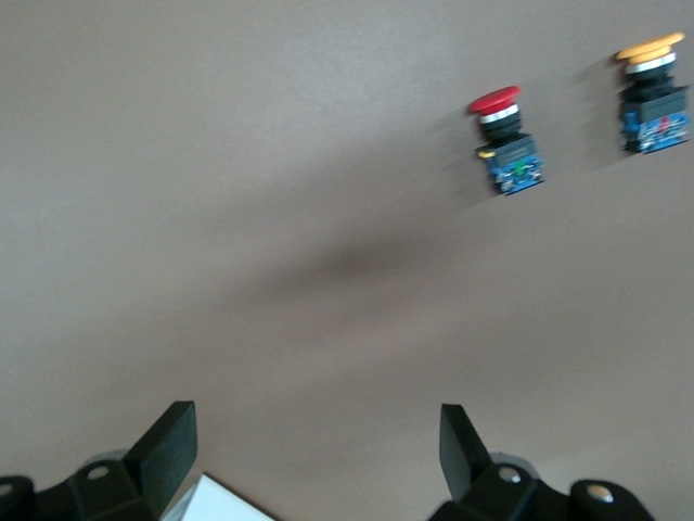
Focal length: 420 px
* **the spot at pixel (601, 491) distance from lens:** 9.6 centimeters.
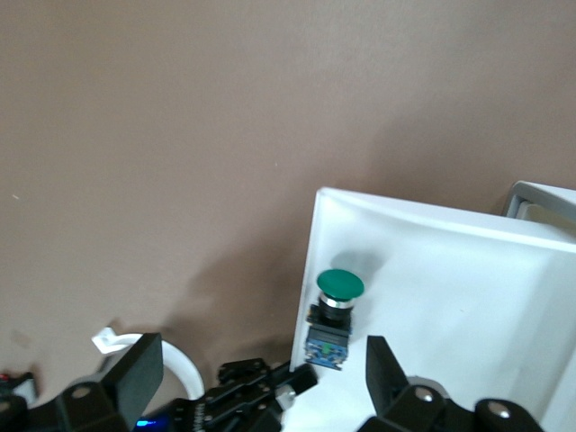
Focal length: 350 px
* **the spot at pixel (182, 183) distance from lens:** 38.1 centimeters.
